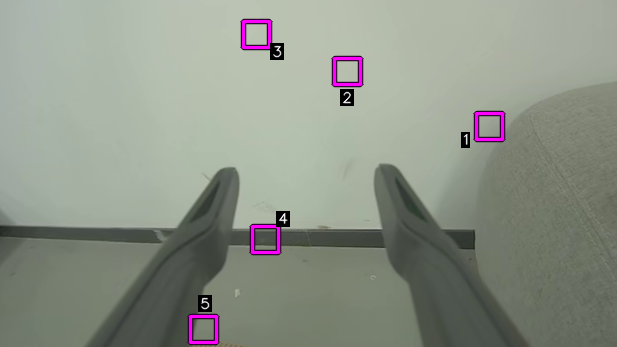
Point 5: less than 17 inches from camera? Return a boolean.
false
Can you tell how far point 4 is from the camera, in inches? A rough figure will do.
around 28 inches
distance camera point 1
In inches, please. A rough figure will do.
around 18 inches
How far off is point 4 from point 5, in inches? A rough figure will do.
around 8 inches
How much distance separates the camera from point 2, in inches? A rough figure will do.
around 18 inches
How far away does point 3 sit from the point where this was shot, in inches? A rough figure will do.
around 18 inches
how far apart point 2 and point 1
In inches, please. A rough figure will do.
around 8 inches
